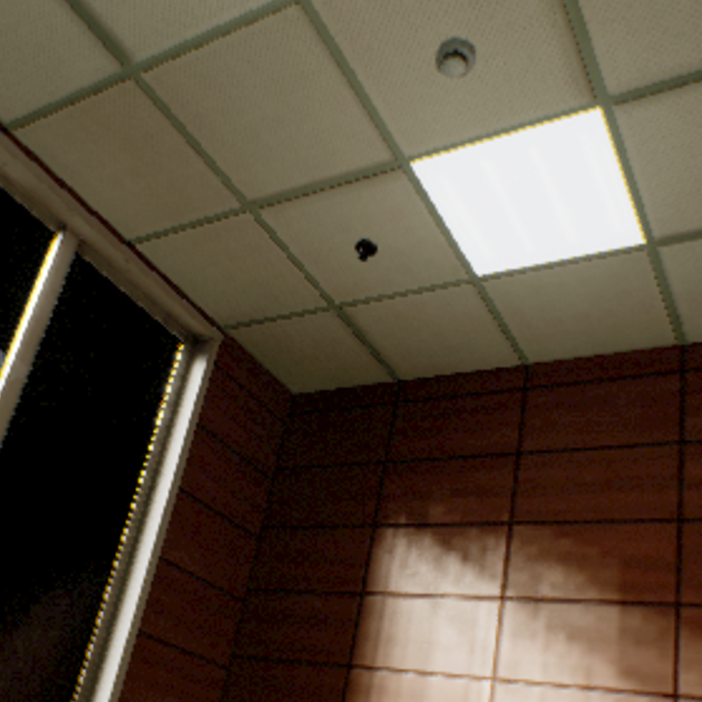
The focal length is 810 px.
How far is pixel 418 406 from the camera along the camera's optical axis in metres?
6.01

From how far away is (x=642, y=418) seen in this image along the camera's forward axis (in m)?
5.09

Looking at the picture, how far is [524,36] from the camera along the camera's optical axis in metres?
3.65

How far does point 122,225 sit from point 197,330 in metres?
1.00

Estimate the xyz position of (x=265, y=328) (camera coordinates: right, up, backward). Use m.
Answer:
(-0.64, 0.13, -5.92)

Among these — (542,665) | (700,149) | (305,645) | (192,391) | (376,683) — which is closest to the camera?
(700,149)

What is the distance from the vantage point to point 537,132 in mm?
4050

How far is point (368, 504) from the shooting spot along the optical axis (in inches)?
226

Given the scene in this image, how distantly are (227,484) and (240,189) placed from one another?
220 centimetres

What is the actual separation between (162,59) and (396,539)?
3264 mm

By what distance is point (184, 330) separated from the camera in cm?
590

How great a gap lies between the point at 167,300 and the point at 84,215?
84 centimetres

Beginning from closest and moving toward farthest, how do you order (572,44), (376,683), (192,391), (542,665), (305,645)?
(572,44)
(542,665)
(376,683)
(305,645)
(192,391)

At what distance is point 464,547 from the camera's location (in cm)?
518

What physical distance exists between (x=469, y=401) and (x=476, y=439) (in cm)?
33

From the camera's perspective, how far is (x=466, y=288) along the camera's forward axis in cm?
513

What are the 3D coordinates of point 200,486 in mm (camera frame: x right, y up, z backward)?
(-1080, -983, -5566)

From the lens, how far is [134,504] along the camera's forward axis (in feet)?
17.2

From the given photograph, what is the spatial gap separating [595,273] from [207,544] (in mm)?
3103

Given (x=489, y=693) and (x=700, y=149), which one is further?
(x=489, y=693)

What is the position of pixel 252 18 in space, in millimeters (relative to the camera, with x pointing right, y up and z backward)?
(-451, 1435, -3811)

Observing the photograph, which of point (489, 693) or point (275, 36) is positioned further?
point (489, 693)

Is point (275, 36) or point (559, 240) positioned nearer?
point (275, 36)
